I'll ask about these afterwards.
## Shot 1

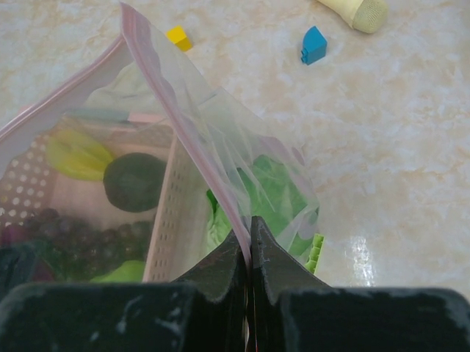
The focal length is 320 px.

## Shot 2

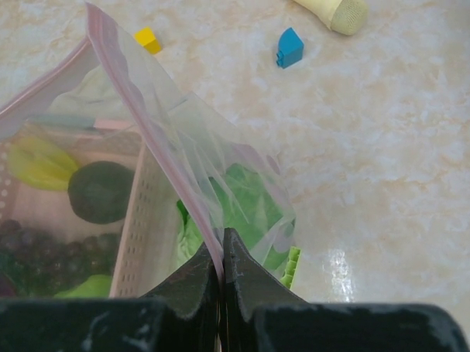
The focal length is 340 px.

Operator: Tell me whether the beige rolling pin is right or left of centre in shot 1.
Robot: right
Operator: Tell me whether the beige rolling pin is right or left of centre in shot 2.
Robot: right
